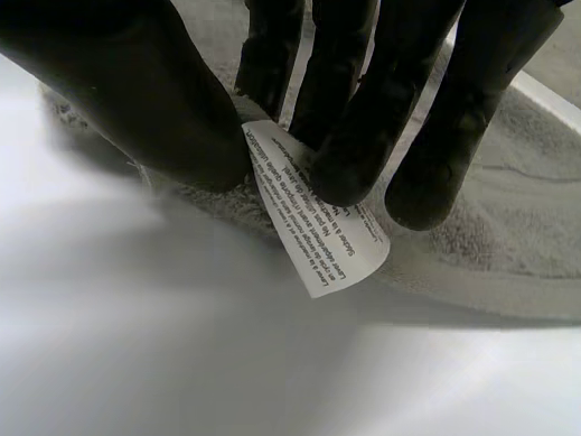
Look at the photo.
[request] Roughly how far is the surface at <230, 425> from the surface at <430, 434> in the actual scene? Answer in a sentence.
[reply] A straight line from the surface at <230, 425> to the surface at <430, 434> would be 58 mm long.
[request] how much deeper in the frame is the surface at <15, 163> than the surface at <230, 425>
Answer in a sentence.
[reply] Measured from the camera, the surface at <15, 163> sits behind the surface at <230, 425> by 30 mm.
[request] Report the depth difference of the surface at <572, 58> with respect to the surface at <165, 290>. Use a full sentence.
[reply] The distance from the camera to the surface at <572, 58> minus the distance to the surface at <165, 290> comes out to 539 mm.
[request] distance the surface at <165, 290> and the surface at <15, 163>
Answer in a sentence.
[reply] The direct distance between the surface at <165, 290> and the surface at <15, 163> works out to 66 mm.
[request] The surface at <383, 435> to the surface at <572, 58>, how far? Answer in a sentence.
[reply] As the crow flies, the surface at <383, 435> to the surface at <572, 58> is 736 mm.
